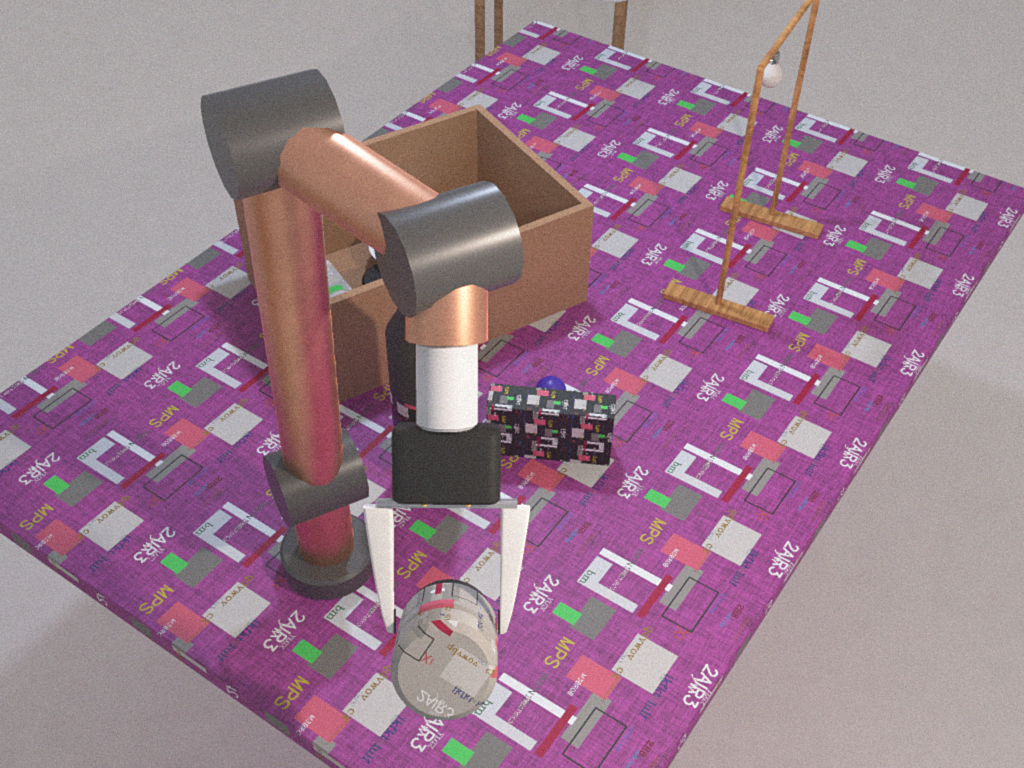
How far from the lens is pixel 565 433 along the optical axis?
1441mm

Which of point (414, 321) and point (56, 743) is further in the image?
point (56, 743)

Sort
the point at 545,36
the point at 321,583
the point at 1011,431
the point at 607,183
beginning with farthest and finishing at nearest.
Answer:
the point at 1011,431
the point at 545,36
the point at 607,183
the point at 321,583

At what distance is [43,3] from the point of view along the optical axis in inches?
156.08

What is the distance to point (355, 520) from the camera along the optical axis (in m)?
1.36

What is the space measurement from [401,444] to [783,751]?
1.41 meters

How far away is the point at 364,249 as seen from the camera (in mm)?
1775

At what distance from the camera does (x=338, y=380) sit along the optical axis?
1520 mm

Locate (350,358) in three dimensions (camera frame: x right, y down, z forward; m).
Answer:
(-0.208, -0.033, 1.507)

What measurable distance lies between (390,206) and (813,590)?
65.80 inches

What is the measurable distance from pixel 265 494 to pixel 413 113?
0.88 meters

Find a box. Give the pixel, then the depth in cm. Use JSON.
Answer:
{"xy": [553, 423], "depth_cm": 143.1}

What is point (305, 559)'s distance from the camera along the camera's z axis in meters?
1.32

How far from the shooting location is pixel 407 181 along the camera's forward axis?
0.88 meters

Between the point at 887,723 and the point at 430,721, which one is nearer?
the point at 430,721

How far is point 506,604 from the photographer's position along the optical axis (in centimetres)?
93.5

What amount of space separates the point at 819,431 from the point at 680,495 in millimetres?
222

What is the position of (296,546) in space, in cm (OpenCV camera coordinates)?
(-24.6, 18.6, 133.5)
